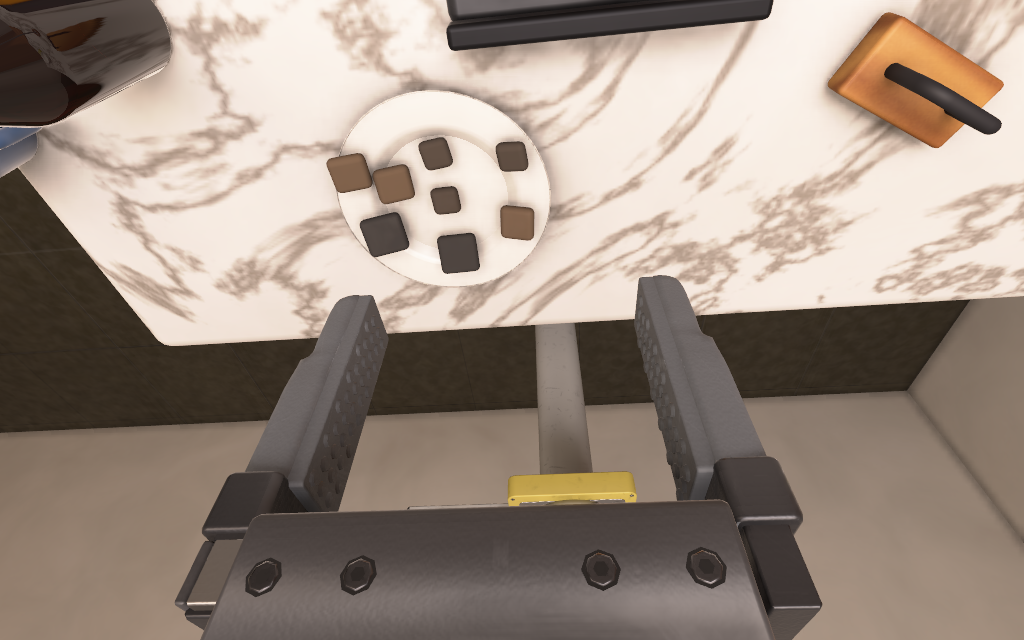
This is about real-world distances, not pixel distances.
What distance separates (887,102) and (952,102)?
0.05 metres

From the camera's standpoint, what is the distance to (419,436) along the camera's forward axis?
205.4 cm

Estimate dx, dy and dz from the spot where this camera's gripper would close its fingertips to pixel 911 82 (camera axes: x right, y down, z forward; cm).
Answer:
(25.7, -14.9, 17.8)

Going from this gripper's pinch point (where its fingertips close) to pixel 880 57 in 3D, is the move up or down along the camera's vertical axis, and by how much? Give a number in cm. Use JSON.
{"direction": "up", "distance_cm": 17.4}

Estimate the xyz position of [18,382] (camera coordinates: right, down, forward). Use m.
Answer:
(-2.089, 0.265, 2.043)

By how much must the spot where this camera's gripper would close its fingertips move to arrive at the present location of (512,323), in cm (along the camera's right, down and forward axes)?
(0.2, 0.7, 39.3)

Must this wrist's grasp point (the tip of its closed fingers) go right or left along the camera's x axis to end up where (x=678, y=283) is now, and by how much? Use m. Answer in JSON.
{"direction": "right", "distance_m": 0.042}

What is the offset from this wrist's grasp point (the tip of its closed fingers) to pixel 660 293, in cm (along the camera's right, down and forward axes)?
(3.7, -0.3, -1.5)

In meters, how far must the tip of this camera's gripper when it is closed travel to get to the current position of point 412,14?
0.30

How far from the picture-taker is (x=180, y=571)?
1717 mm

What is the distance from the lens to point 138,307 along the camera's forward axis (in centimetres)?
51.3

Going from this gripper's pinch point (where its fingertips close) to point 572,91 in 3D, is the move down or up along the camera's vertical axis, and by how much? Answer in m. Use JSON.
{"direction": "up", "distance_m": 0.169}

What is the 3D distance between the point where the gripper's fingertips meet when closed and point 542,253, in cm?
33.7

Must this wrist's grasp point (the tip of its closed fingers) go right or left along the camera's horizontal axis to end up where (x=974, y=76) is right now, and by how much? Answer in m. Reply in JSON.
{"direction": "right", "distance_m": 0.320}

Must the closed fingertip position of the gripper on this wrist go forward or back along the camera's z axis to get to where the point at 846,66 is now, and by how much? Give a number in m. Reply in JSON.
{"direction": "forward", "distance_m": 0.211}

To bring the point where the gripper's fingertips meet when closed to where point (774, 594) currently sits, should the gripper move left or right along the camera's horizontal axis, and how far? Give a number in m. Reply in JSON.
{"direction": "right", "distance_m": 0.038}

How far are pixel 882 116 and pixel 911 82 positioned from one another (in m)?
0.05

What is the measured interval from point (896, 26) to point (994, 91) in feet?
0.32

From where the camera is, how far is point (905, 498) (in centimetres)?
167.2

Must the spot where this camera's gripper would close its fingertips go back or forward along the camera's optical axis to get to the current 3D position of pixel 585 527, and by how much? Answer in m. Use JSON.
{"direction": "back", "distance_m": 0.065}
